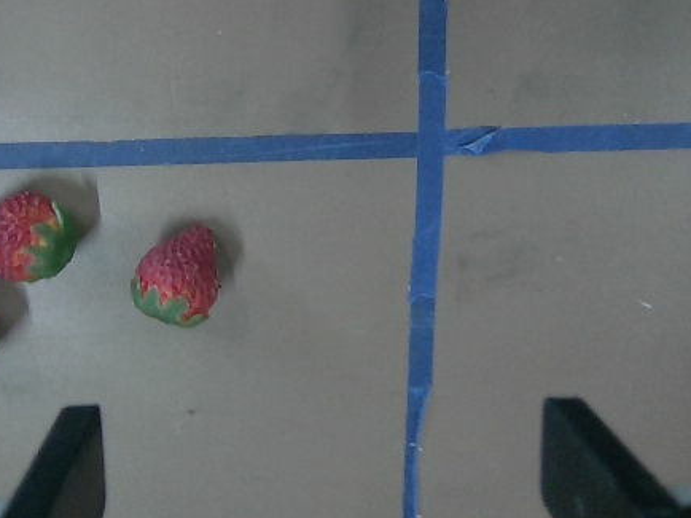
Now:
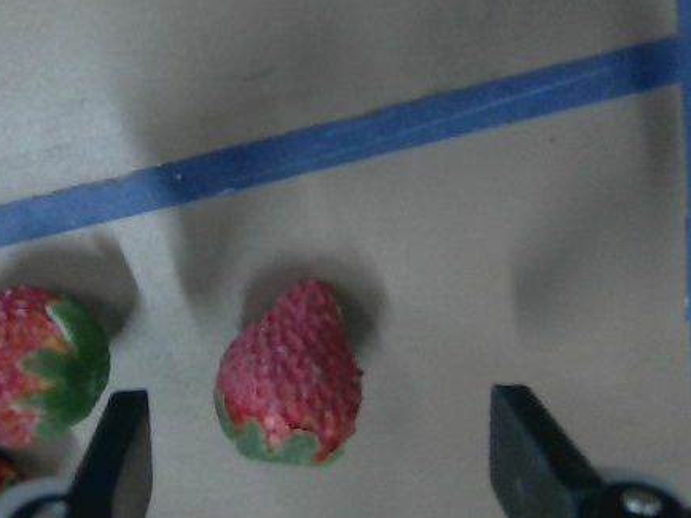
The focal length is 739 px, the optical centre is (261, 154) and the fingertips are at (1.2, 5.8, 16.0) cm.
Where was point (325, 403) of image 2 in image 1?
[197, 286]
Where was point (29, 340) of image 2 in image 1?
[39, 217]
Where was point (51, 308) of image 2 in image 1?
[54, 204]
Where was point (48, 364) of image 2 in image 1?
[47, 233]
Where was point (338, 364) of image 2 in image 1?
[208, 269]
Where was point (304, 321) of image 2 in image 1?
[194, 244]
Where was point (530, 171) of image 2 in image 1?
[334, 189]
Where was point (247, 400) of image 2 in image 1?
[153, 276]
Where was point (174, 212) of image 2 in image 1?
[133, 170]
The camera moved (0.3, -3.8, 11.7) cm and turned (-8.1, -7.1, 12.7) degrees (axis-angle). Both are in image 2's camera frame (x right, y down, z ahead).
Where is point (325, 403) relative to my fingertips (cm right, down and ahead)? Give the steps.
In image 1: (197, 286)
Lens distortion: small
With the camera's turn undone = (197, 286) rotated by (8.1, 7.1, -12.7) degrees = (307, 181)
Parallax in y = 181 - 403 = -222 px
Pixels from centre = 181 - 154 = 27 px
Depth = (focal length × move down - pixels from centre × move ahead) / parallax = (739 × (-3.8) - 27 × 11.7) / (-222) = (-2808.2 - 315.9) / (-222) = -3124.1 / (-222) = 14.1 cm
Right of the camera = (x - centre x) × depth / focal length = (325 - 261) × 14.1 / 739 = 1.2 cm
Down from the camera = (y - centre y) × depth / focal length = (403 - 154) × 14.1 / 739 = 4.8 cm
Offset = (right, down, depth) - fingertips = (1.2, 4.8, 14.1) - (1.2, 5.8, 16.0) = (0.0, -1.0, -1.9) cm
Is that point where the fingertips would close? maybe
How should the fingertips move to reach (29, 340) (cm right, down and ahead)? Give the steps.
In image 1: (39, 217)
Lens distortion: small
With the camera's turn undone = (39, 217) rotated by (8.1, 7.1, -12.7) degrees = (143, 149)
Parallax in y = 149 - 340 = -191 px
Pixels from centre = 149 - 154 = -5 px
Depth = (focal length × move down - pixels from centre × move ahead) / parallax = (739 × (-3.8) - (-5) × 11.7) / (-191) = (-2808.2 - (-58.5)) / (-191) = -2749.7 / (-191) = 14.4 cm
Right of the camera = (x - centre x) × depth / focal length = (29 - 261) × 14.4 / 739 = -4.5 cm
Down from the camera = (y - centre y) × depth / focal length = (340 - 154) × 14.4 / 739 = 3.6 cm
Offset = (right, down, depth) - fingertips = (-4.5, 3.6, 14.4) - (1.2, 5.8, 16.0) = (-5.7, -2.2, -1.6) cm
Is that point where the fingertips would close? no
